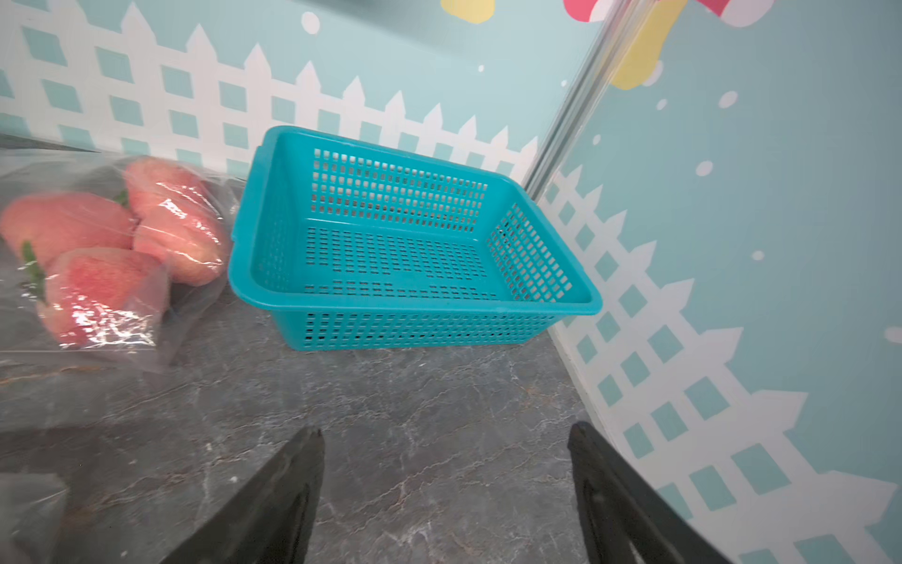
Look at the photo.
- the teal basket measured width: 35.1 centimetres
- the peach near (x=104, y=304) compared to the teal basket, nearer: The peach
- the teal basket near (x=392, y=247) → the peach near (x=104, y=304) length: 29.3 centimetres
